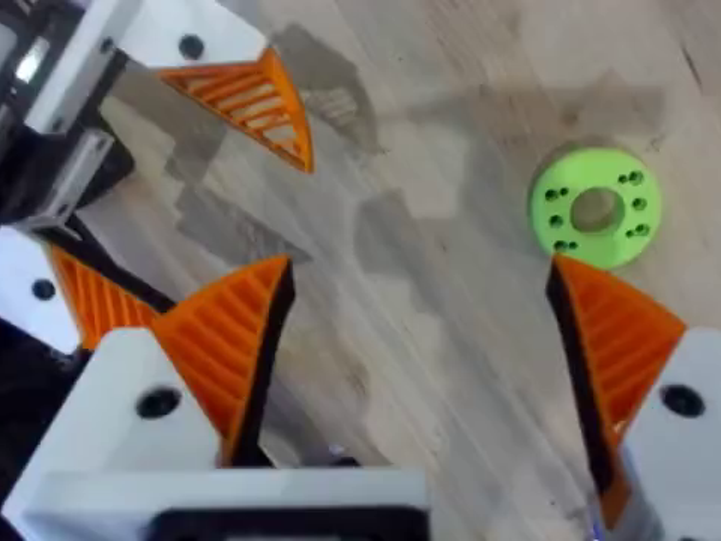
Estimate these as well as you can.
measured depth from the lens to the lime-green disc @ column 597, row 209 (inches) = 15.2
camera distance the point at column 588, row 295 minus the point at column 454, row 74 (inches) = -9.0
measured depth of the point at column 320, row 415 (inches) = 18.9
